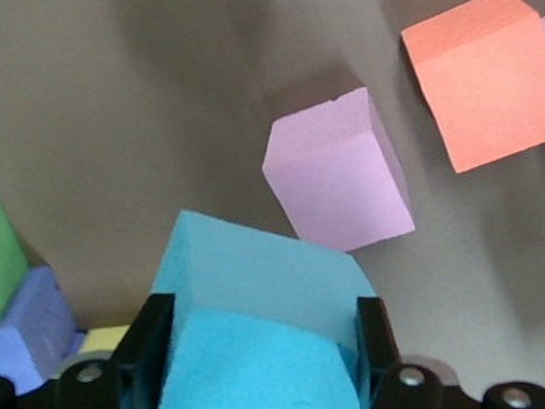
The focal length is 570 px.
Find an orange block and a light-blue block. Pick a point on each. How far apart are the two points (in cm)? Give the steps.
Orange block: pixel (482, 59), depth ≈ 26.0 cm
Light-blue block: pixel (259, 394), depth ≈ 13.4 cm
Difference across the image ≈ 13.1 cm
Depth difference = 26.0 − 13.4 = 12.6 cm
Distance = √(difference across the image² + depth difference²) = √(13.1² + 12.6²) = 18.2 cm
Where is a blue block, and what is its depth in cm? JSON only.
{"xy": [28, 343], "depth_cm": 35.6}
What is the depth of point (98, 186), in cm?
36.9
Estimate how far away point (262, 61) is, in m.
0.329
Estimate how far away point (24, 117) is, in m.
0.352
